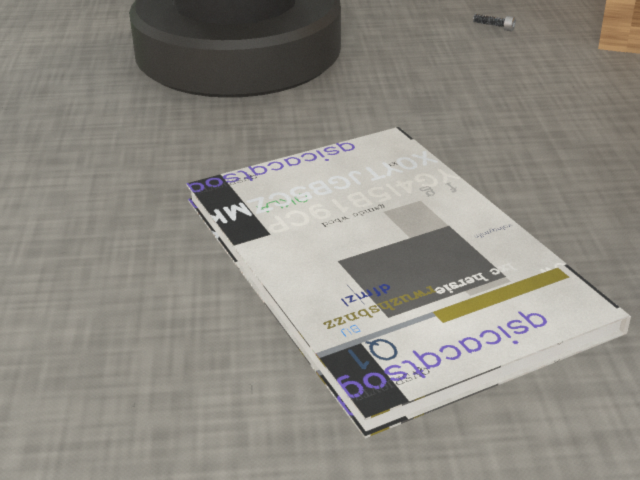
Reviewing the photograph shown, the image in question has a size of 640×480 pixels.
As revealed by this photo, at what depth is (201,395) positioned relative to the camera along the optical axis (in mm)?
349

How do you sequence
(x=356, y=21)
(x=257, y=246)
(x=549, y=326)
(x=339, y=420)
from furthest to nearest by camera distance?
(x=356, y=21), (x=257, y=246), (x=549, y=326), (x=339, y=420)

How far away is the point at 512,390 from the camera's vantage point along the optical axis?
349mm

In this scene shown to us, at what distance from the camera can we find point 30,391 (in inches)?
13.84

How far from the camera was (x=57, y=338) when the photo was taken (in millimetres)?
376

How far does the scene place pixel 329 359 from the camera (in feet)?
1.147

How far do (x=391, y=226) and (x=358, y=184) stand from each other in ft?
0.123

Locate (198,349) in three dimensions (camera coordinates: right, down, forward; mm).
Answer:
(-47, 42, 370)

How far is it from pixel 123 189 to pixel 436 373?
19.8 cm

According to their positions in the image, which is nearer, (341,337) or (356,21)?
(341,337)

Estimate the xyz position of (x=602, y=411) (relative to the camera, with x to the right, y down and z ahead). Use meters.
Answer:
(0.101, 0.061, 0.340)

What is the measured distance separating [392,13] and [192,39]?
0.173 metres

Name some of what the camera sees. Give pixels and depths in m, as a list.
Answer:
- bolt (496, 21): 0.617 m

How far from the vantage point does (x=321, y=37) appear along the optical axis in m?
0.548

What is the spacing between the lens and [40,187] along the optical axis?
0.468m

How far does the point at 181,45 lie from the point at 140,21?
0.128 ft

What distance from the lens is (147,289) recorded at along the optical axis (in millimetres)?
401

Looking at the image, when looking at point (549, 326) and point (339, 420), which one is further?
point (549, 326)
